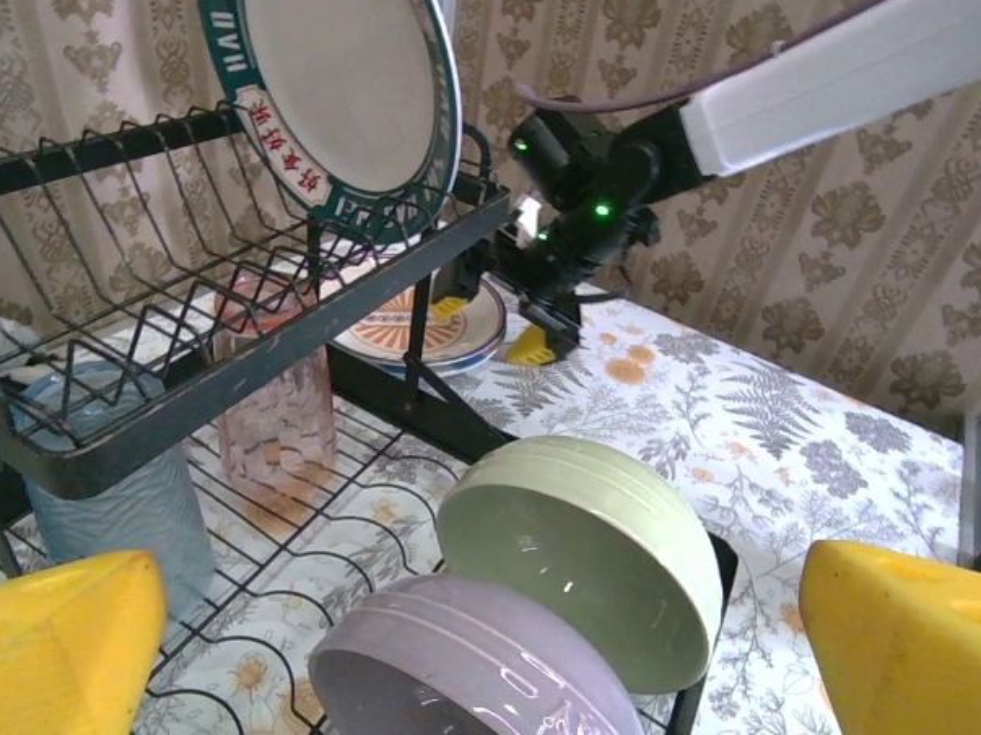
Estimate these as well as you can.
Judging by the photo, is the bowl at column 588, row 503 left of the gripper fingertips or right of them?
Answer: right
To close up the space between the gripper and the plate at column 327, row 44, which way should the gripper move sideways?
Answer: left
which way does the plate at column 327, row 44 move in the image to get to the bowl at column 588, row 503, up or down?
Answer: down
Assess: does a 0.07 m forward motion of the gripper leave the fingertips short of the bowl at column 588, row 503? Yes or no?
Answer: yes
